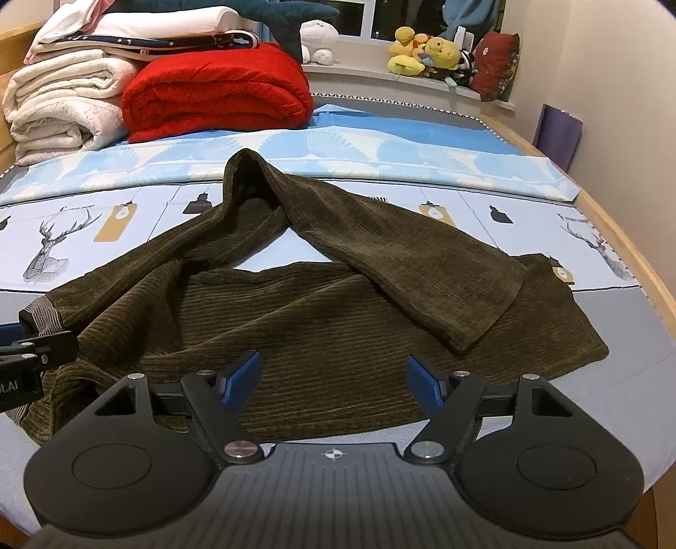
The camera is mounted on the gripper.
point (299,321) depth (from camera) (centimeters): 35.3
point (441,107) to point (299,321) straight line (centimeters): 137.4
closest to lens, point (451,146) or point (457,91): point (451,146)
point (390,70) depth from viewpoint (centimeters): 117.6
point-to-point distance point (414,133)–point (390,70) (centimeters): 51.0
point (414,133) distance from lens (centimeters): 95.0
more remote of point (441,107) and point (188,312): point (441,107)
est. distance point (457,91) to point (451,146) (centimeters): 55.9
